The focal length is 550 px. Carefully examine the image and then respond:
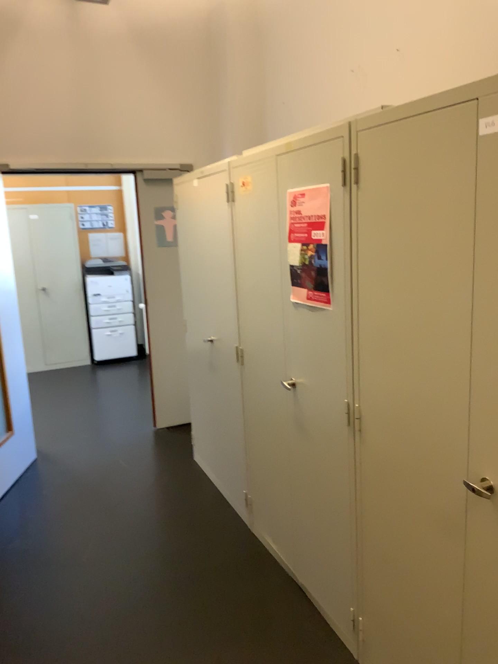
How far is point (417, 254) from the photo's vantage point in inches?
58.1

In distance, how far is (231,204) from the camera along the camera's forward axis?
273 centimetres

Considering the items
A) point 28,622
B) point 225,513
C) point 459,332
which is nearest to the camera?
point 459,332

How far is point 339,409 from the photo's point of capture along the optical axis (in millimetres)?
1965

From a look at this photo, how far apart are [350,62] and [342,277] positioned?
1730 millimetres

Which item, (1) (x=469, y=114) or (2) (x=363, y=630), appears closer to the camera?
(1) (x=469, y=114)

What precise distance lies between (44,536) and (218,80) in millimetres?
3335

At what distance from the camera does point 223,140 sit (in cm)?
424

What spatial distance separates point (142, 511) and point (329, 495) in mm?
1487

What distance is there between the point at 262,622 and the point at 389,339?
137 cm

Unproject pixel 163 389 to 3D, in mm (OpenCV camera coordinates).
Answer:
(-693, 528, 4539)

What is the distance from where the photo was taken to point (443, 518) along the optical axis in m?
1.50

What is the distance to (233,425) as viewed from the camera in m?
3.02

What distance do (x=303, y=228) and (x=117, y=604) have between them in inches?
70.4

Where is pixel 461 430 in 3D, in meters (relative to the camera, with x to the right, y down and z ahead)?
(0.54, 0.27, 1.39)

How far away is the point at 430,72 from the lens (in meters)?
2.45

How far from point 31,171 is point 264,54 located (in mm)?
1799

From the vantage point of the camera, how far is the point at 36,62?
3711 mm

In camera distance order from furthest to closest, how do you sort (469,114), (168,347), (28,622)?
(168,347)
(28,622)
(469,114)

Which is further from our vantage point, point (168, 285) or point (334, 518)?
point (168, 285)

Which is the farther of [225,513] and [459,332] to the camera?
[225,513]

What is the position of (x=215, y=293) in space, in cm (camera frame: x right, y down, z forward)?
(-18, -17, 303)

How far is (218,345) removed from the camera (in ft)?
10.2
